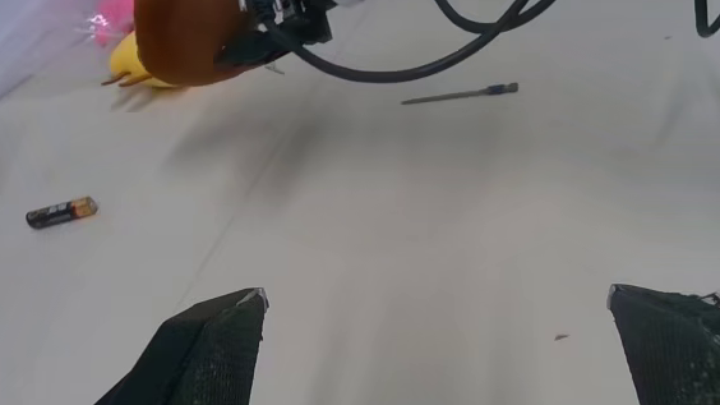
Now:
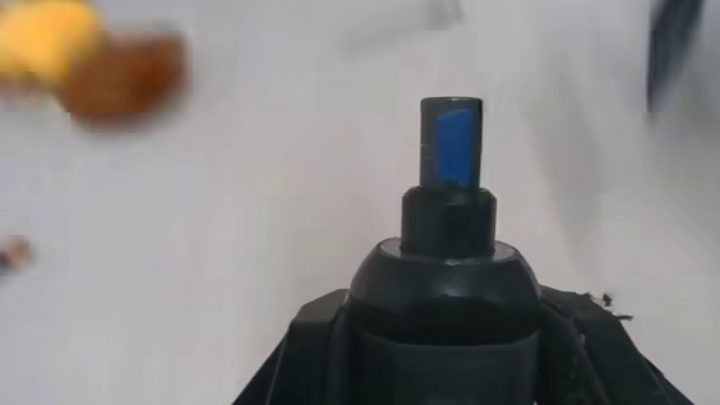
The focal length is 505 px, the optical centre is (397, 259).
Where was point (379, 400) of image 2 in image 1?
moved
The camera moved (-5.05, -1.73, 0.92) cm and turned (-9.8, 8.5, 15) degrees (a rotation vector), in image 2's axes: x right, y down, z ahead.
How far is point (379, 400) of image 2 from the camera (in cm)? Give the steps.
Match in image 1: it moved, so can't triangulate
Depth by eye ≈ 8.5 cm
